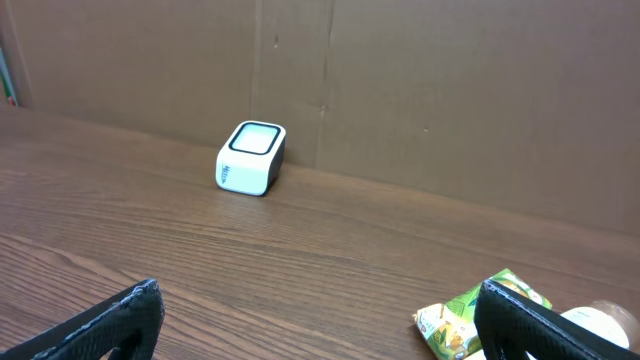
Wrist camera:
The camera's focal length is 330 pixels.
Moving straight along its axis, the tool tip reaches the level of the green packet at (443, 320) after 135 mm.
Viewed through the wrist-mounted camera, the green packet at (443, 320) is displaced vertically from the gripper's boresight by 159 mm down.
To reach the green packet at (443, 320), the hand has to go right.
